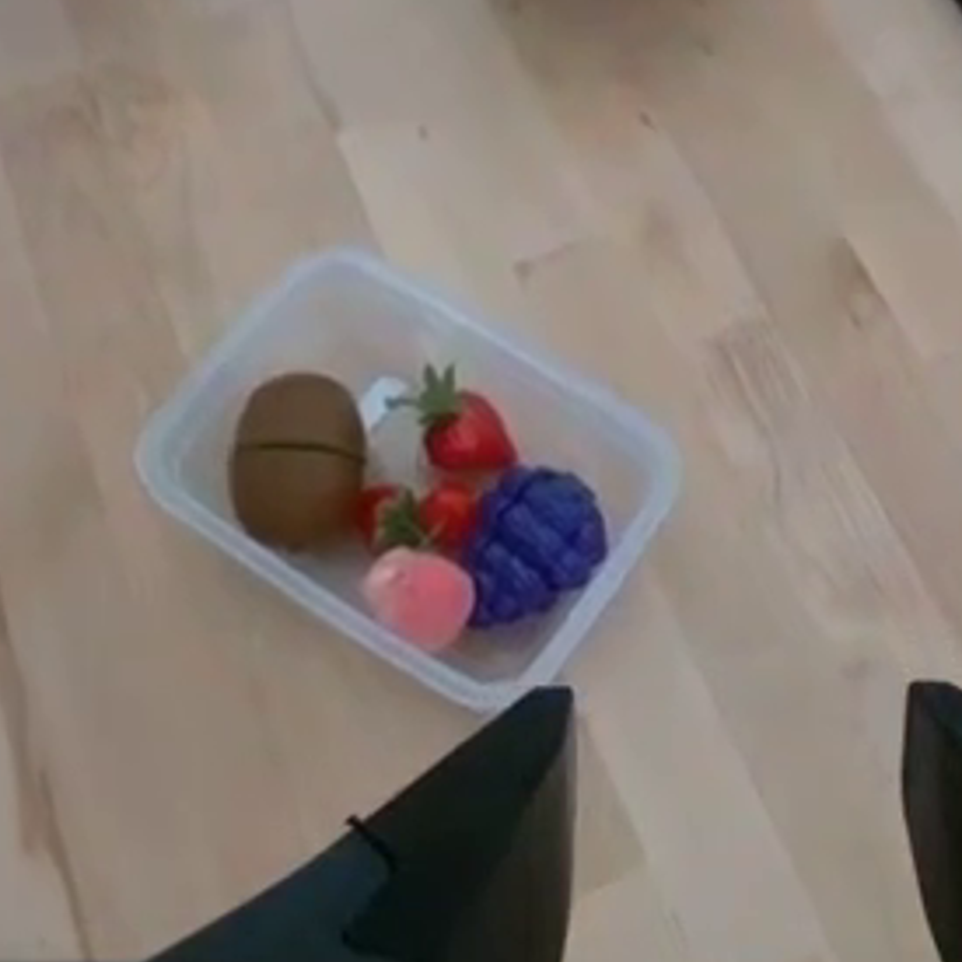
(1) Cropping away the upper part of the picture bit by bit, which of the red toy strawberry at x=463, y=428 or the pink toy fruit at x=418, y=585 is the last to remain?
Solution: the pink toy fruit
(2) If the photo were rotated 180 degrees, which side of the red toy strawberry at x=463, y=428 would the brown round toy fruit at x=299, y=439 be on, left or right?
Solution: right
(3) Going from the bottom of the image toward the top, which do you get to later: the pink toy fruit at x=418, y=585 or the brown round toy fruit at x=299, y=439?
Solution: the brown round toy fruit
(4) If a cover slid in from the right edge of the image, would the brown round toy fruit at x=299, y=439 be hidden before or after the red toy strawberry at x=463, y=428?
Solution: after
